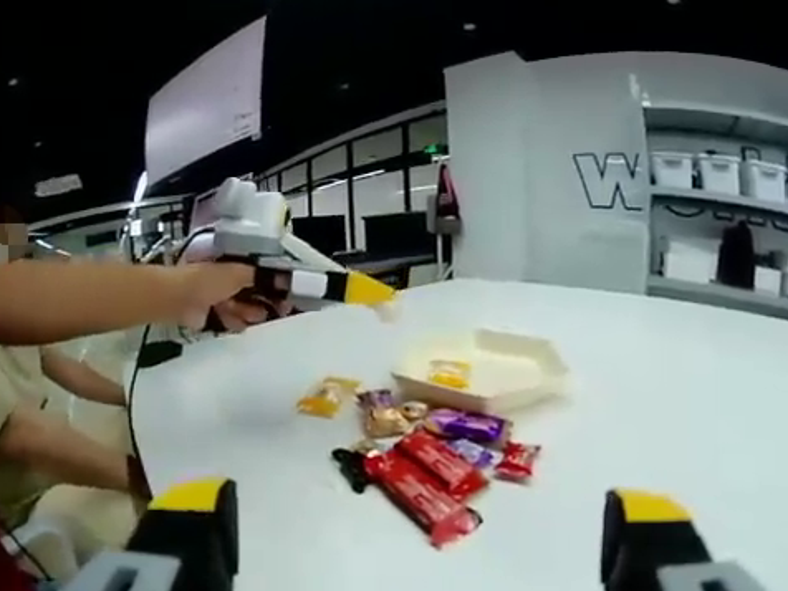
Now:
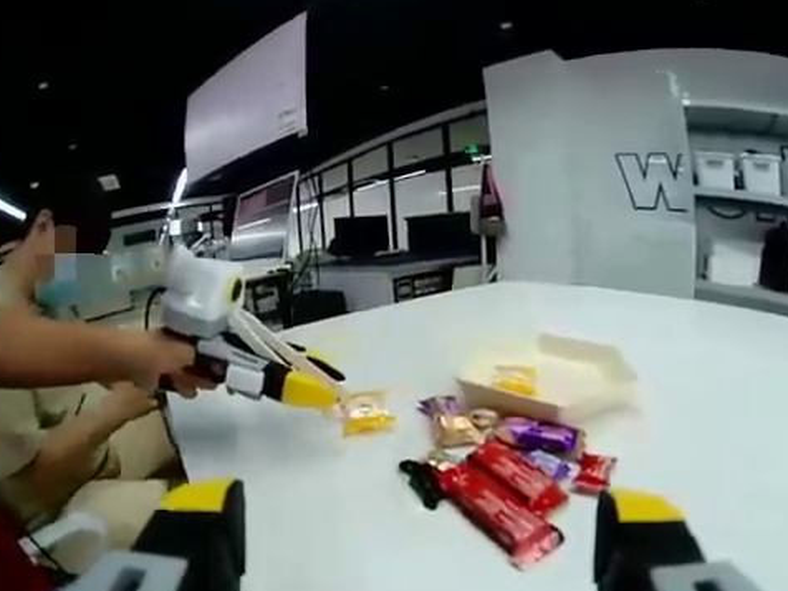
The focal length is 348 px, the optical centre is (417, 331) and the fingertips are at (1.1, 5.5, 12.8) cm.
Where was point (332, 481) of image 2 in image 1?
[275, 469]
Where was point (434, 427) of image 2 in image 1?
[366, 419]
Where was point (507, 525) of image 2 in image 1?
[425, 507]
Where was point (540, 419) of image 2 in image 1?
[467, 410]
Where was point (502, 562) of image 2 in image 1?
[421, 541]
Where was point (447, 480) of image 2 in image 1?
[373, 466]
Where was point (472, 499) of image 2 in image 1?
[395, 483]
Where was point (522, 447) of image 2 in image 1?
[447, 437]
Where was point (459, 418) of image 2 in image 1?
[390, 410]
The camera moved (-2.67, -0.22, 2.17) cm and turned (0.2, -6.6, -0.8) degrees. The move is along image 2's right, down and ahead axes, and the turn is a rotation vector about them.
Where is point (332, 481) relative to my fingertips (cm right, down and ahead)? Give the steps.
Match in image 1: (275, 469)
Lens distortion: too large to triangulate
Estimated depth ≈ 24.8 cm
Right of the camera ≈ -6.7 cm
Down from the camera ≈ 11.8 cm
Offset = (right, down, depth) - fingertips = (-6.7, 11.8, 24.8) - (1.1, 5.5, 12.8) = (-7.8, 6.3, 12.0) cm
Between the fingers? no
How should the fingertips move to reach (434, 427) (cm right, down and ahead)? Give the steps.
Match in image 1: (366, 419)
Lens distortion: small
With the camera's turn undone = (366, 419) rotated by (-0.2, 6.6, 0.8) degrees = (405, 419)
Parallax in x = 405 - 434 = -29 px
Pixels from centre = 405 - 417 = -12 px
Depth = (focal length · move right - pixels from centre · move ahead) / parallax = (348 · (-2.67) - (-12) · 2.17) / (-29) = (-929.16 - (-26.04)) / (-29) = -903.12 / (-29) = 31.1 cm
Right of the camera ≈ 1.6 cm
Down from the camera ≈ 8.9 cm
Offset = (right, down, depth) - fingertips = (1.6, 8.9, 31.1) - (1.1, 5.5, 12.8) = (0.5, 3.4, 18.3) cm
Between the fingers? no
